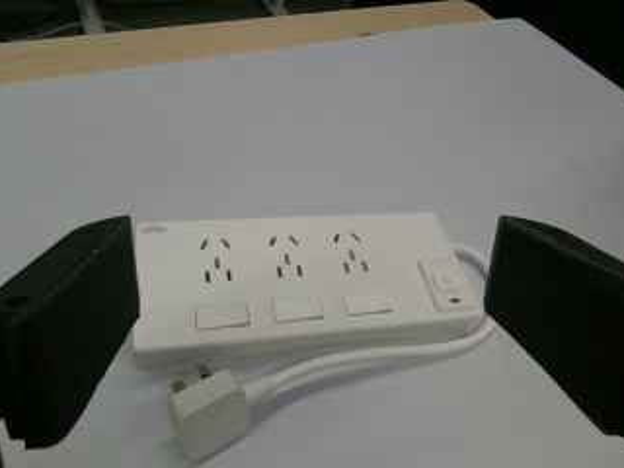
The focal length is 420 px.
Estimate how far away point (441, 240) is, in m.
0.300
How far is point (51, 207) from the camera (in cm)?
29.0
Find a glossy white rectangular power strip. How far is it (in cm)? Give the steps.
Position in the image: (291, 283)
Edge pixels: (303, 217), (310, 350)
Span in the image = √((310 − 303)² + (350 − 217)²) = 133 px
Physical span ≈ 8.9 cm
Depth = focal length × physical span / span in the image = 420 × 8.9 / 133 = 28.1 cm
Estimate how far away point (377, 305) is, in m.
0.260
